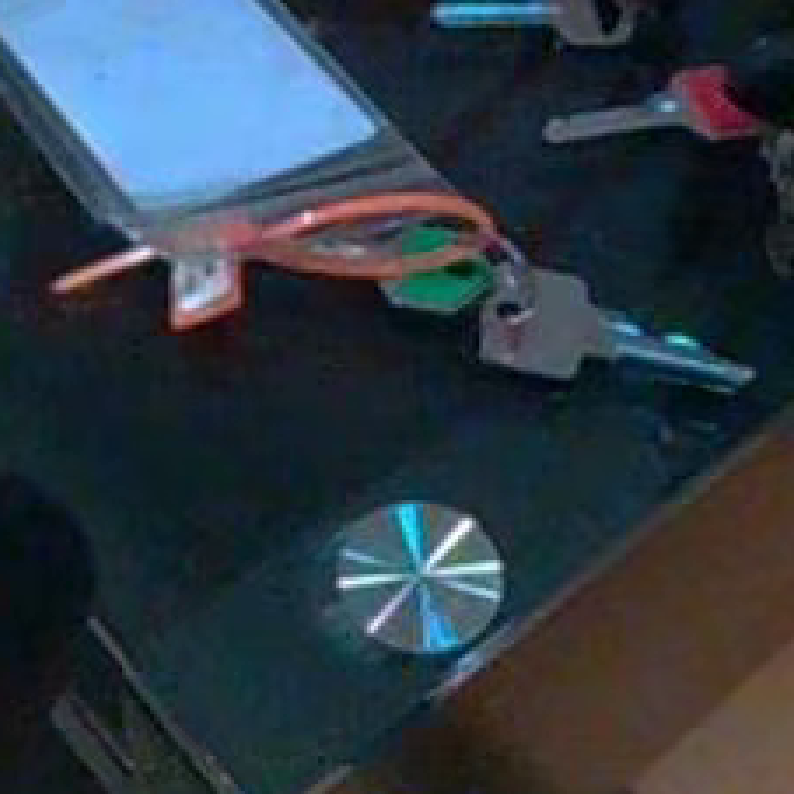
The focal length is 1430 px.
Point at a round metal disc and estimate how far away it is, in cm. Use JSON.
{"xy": [417, 575], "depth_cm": 26.1}
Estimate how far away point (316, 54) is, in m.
0.310
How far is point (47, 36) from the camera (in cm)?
30.9
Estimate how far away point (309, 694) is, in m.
0.250
